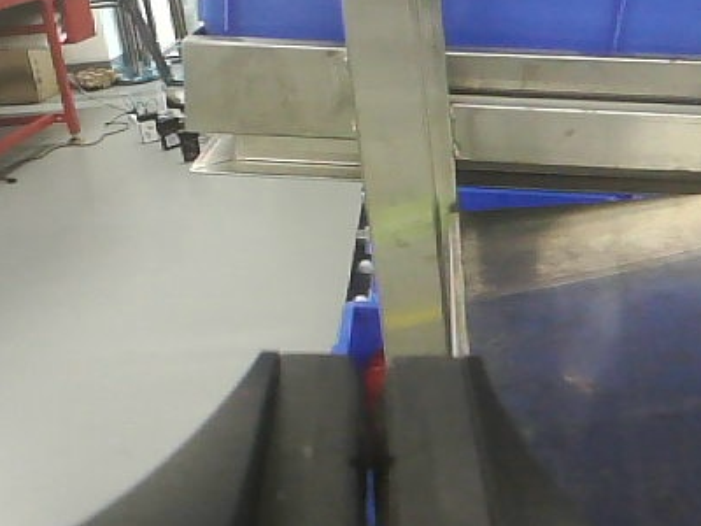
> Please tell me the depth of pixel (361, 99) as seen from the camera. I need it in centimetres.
56.9 centimetres or so.
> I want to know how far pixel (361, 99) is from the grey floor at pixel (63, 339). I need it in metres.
Best guess: 1.698 metres.
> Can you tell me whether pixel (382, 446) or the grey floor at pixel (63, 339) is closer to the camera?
It's pixel (382, 446).
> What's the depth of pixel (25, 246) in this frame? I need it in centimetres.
Depth: 270.6 centimetres.
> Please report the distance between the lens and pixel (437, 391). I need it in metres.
Depth: 0.104 metres.
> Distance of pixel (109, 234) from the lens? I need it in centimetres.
Around 272.1 centimetres.
